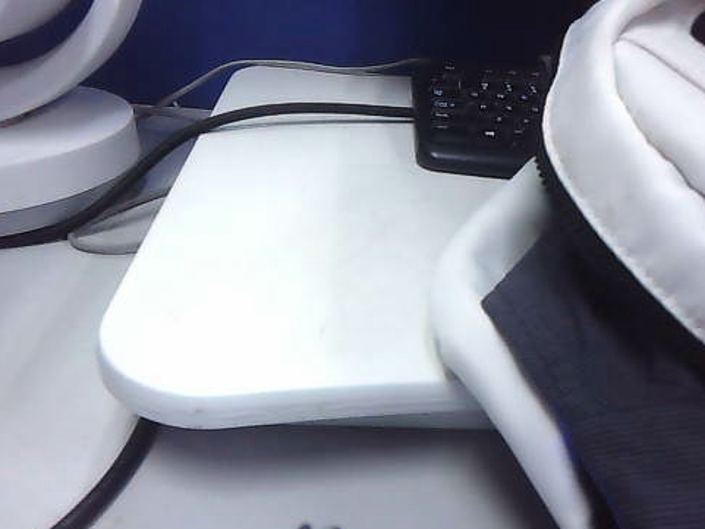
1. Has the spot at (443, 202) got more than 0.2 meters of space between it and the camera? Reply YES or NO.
YES
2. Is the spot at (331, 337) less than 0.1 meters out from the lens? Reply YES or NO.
NO
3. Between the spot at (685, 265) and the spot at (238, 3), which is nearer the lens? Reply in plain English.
The spot at (238, 3) and the spot at (685, 265) differ in depth, and the closer of them is the spot at (685, 265).
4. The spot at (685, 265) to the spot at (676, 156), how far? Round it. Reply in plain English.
The actual distance between the spot at (685, 265) and the spot at (676, 156) is close to 0.03 meters.
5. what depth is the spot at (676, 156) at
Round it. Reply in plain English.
The distance from the camera to the spot at (676, 156) is 0.19 meters.
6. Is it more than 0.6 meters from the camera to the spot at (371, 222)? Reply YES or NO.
NO
